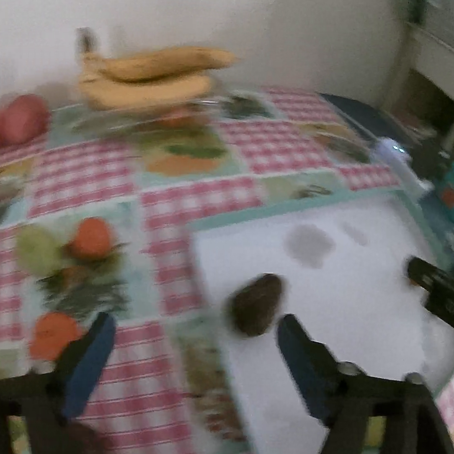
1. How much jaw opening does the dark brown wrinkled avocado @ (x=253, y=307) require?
0.032 metres
